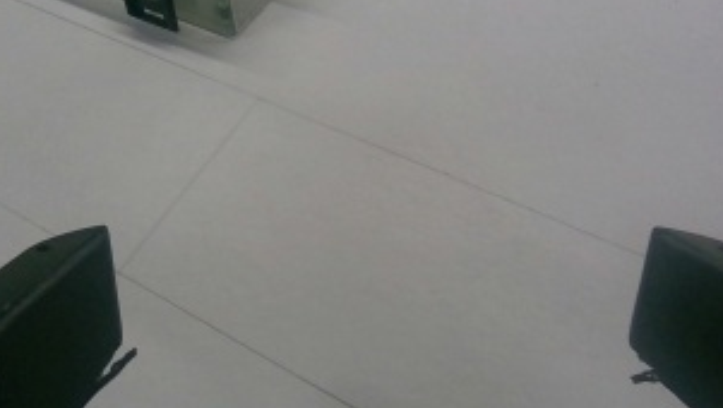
Please give distance of pixel (697,3) from pixel (628,154). I need it in centimetres. A rough figure will do. Don't use digits. -> eleven centimetres
Distance, pixel (702,265) to pixel (130,342) (centimetres)? A rough figure will do. Don't use digits. -> sixteen centimetres
what depth is pixel (702,265) at
I need it in centimetres. A rough figure will do. Don't use digits. -> eight centimetres
the depth at pixel (505,73) (centimetres)? A rough figure will do. Don't use digits. -> twenty-four centimetres
How far back from the lens is pixel (632,61) (centimetres)? A rough figure will do. Don't use digits. -> twenty-four centimetres
I'm trying to figure out if pixel (628,154) or pixel (130,342) is closer to the camera. Which? -> pixel (130,342)
Depth check: which is nearer the camera, pixel (697,3) or pixel (371,109)? -> pixel (371,109)
